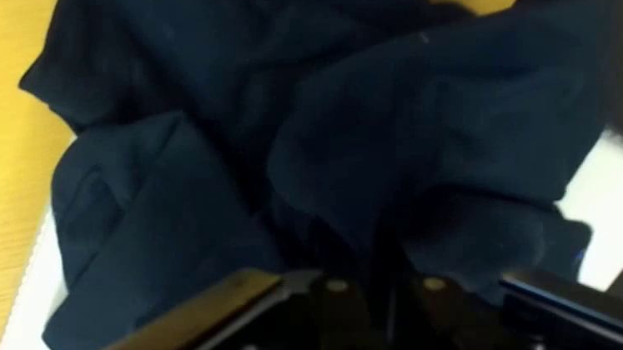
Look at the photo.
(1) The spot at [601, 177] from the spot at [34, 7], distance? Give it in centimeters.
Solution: 32.9
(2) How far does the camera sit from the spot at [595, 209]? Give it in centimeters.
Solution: 30.5
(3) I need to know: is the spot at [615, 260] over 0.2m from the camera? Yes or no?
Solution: yes
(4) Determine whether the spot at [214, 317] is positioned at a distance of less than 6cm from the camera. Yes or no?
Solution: no
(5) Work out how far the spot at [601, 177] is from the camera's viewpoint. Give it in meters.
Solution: 0.300
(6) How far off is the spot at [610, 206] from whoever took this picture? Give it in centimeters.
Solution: 30.6
